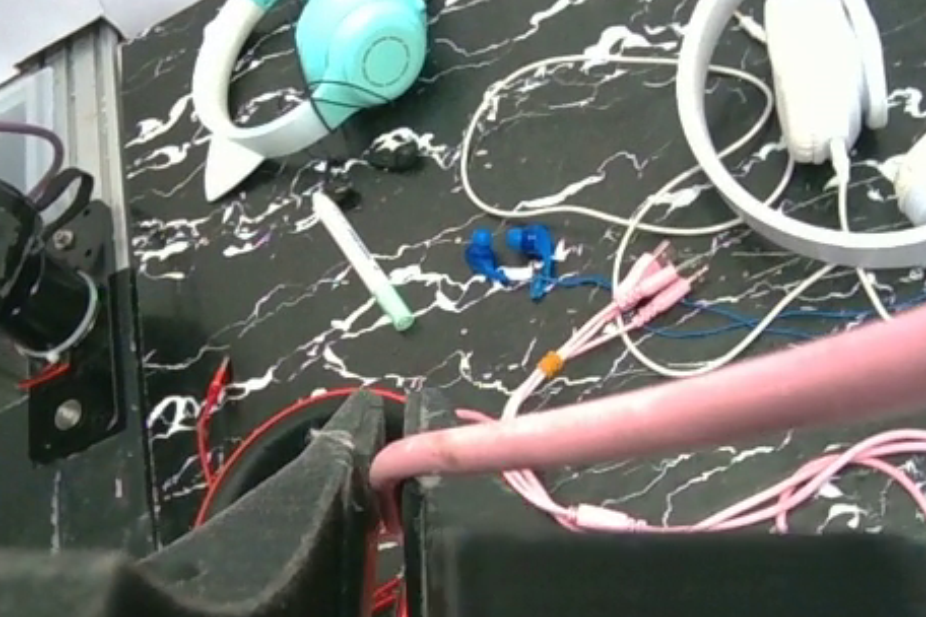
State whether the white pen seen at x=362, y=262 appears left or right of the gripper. Left.
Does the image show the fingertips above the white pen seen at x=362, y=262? No.
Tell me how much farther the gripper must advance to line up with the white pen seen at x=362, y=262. Approx. 28.2 centimeters.
